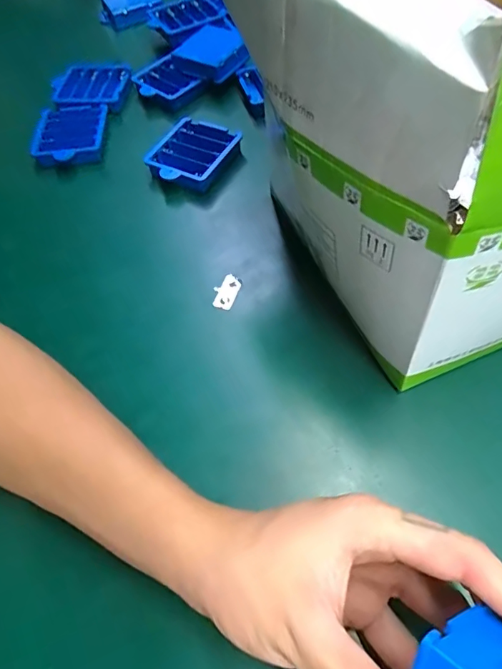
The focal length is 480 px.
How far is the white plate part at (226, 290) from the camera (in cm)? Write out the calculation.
Edge pixels: (232, 274), (217, 308)
Real size ≈ 2.7 cm
Apparent size = √((232 - 217)² + (308 - 274)²) = 37 px
Depth = focal length × real size / apparent size = 480 × 2.7 / 37 = 35.0 cm
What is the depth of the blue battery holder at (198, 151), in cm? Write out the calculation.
Edge pixels: (144, 160), (241, 135)
Real size ≈ 8.8 cm
Apparent size = √((241 - 144)² + (160 - 135)²) = 100 px
Depth = focal length × real size / apparent size = 480 × 8.8 / 100 = 42.2 cm
